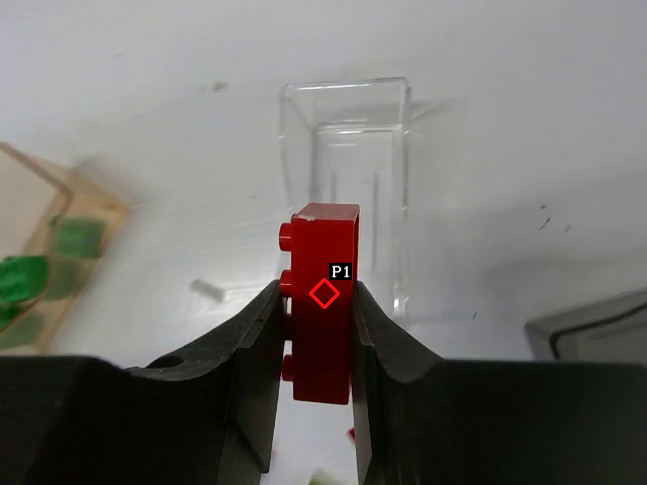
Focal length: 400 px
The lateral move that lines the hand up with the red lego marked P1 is 0.3 centimetres right.
